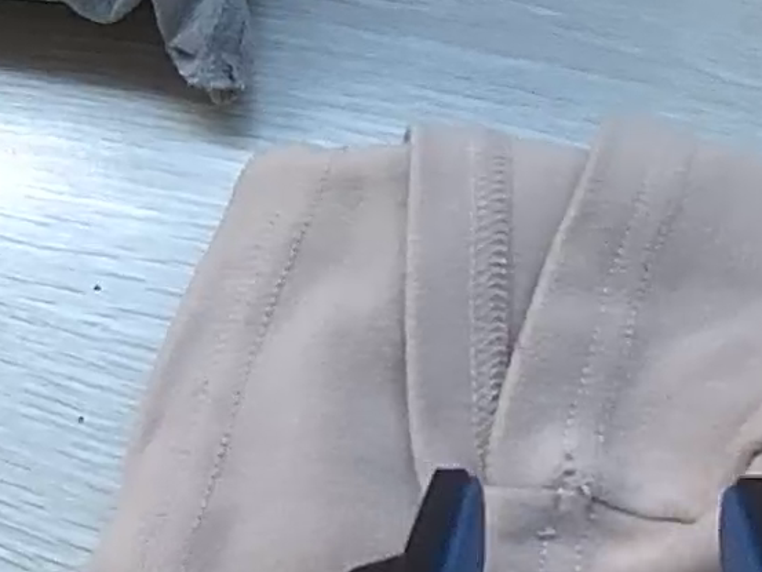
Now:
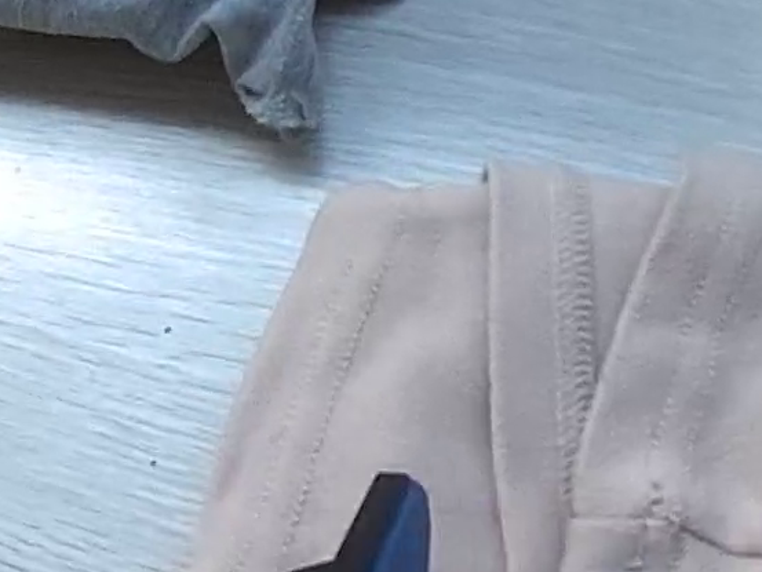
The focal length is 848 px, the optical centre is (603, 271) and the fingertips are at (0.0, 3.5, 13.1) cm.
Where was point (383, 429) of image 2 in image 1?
[303, 385]
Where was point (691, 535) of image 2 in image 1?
[602, 505]
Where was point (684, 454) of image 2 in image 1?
[599, 424]
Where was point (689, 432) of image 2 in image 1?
[605, 401]
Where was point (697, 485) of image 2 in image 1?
[611, 455]
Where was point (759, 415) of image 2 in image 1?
[675, 384]
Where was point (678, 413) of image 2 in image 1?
[595, 383]
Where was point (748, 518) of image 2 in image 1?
[663, 488]
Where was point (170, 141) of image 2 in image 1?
[103, 102]
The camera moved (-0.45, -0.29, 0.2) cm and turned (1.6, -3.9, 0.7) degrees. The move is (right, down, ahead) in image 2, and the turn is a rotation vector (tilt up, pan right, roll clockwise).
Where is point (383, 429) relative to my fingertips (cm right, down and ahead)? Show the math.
In image 1: (303, 385)
Lens distortion: large, but it mostly cancels out here
Without the rotation = (303, 385) rotated by (-1.6, 3.9, -0.7) degrees = (367, 410)
Shift in y = 410 - 429 = -19 px
Pixels from centre = 410 - 271 = 139 px
Depth = (focal length * move down - pixels from centre * move ahead) / shift = (848 * (-0.29) - 139 * 0.2) / (-19) = (-245.92 - 27.8) / (-19) = -273.72 / (-19) = 14.4 cm
Right of the camera: about -3.9 cm
Down from the camera: about 2.8 cm
From the fingertips = (right, down, depth) - fingertips = (-3.9, 2.8, 14.4) - (0.0, 3.5, 13.1) = (-3.9, -0.7, 1.3) cm
Between the fingers? no
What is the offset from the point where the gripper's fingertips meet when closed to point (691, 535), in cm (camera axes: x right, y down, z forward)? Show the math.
In image 1: (602, 505)
Lens distortion: too large to triangulate
Depth by eye: about 15.0 cm
Right of the camera: about 1.6 cm
Down from the camera: about 4.9 cm
From the fingertips = (right, down, depth) - fingertips = (1.6, 4.9, 15.0) - (0.0, 3.5, 13.1) = (1.6, 1.4, 1.9) cm
Between the fingers? no
